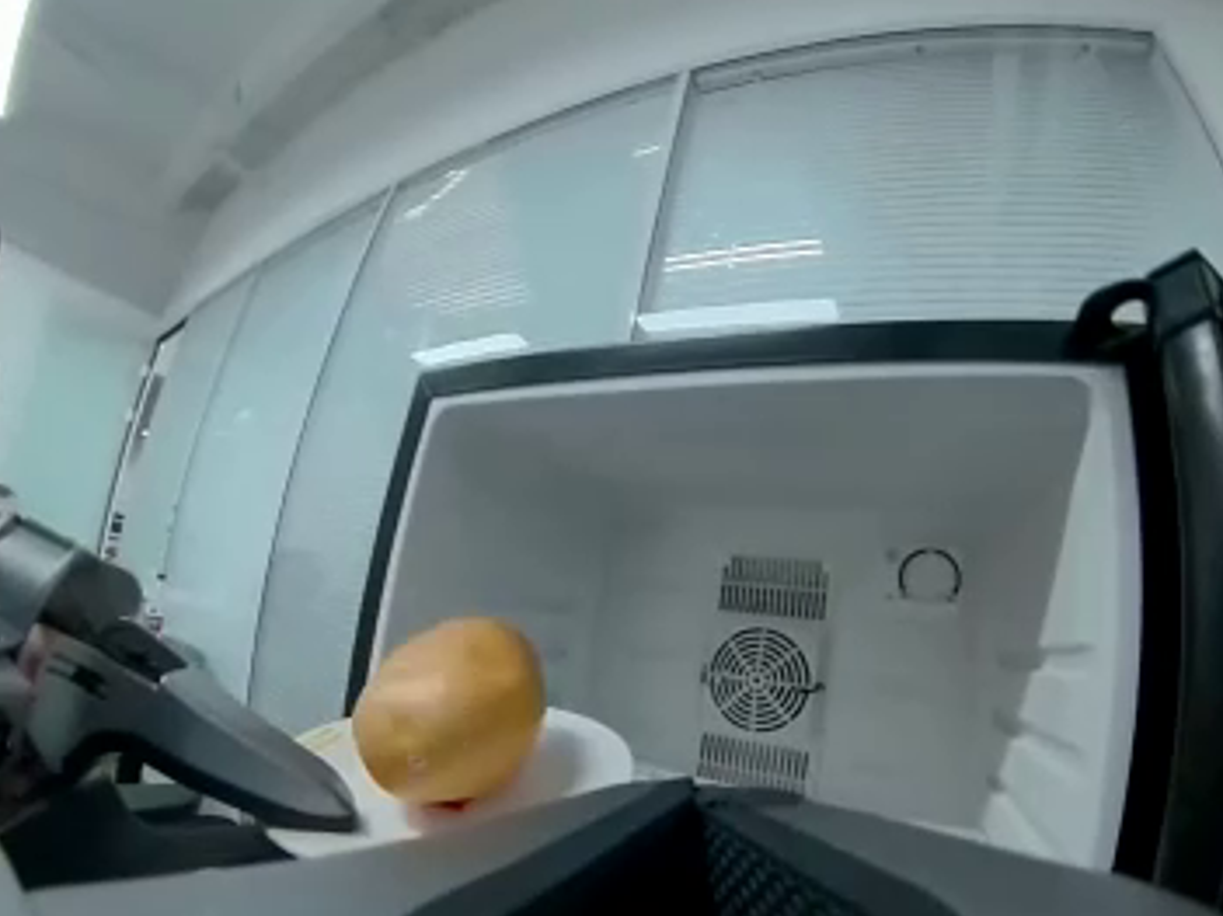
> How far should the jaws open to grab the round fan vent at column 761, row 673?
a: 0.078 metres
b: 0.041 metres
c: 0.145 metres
a
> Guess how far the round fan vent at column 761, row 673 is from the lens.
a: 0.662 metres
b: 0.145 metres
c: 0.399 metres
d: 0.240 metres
c
